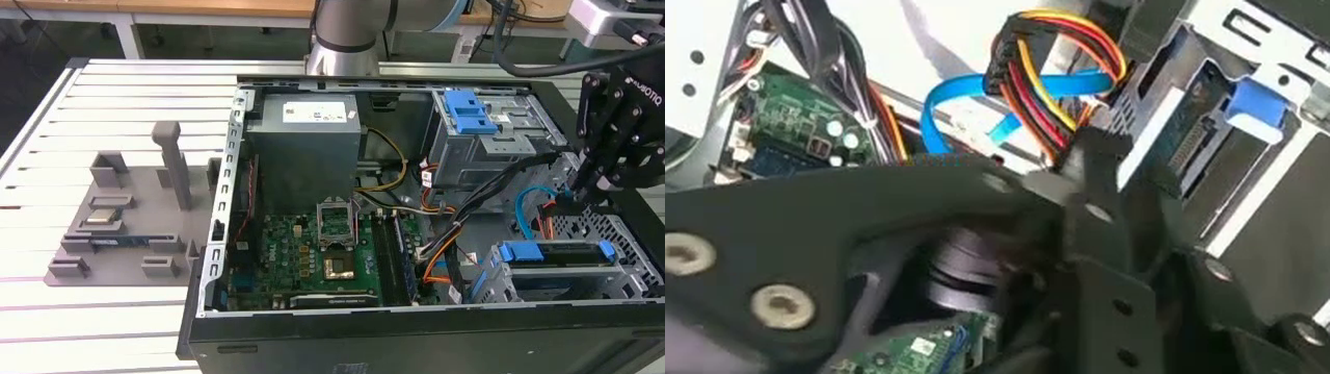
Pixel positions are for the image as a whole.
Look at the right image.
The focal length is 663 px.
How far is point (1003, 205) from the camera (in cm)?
11.2
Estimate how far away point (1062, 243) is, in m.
0.113
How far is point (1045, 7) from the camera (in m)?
0.325
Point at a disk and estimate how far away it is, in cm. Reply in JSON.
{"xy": [1247, 105], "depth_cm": 18.5}
